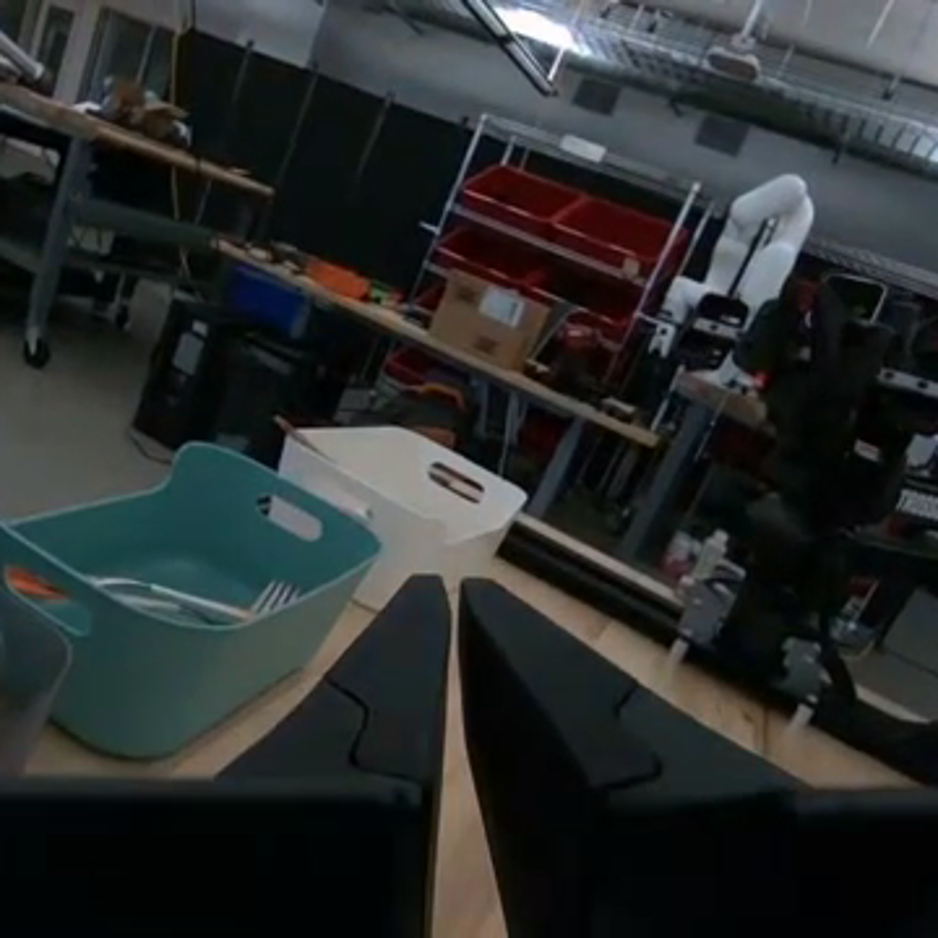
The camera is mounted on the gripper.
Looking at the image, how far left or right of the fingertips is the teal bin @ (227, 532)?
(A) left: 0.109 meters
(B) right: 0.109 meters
(A) left: 0.109 meters
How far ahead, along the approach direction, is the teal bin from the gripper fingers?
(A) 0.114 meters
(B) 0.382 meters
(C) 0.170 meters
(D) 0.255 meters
(B) 0.382 meters
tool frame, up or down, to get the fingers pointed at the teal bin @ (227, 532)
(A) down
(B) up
(A) down
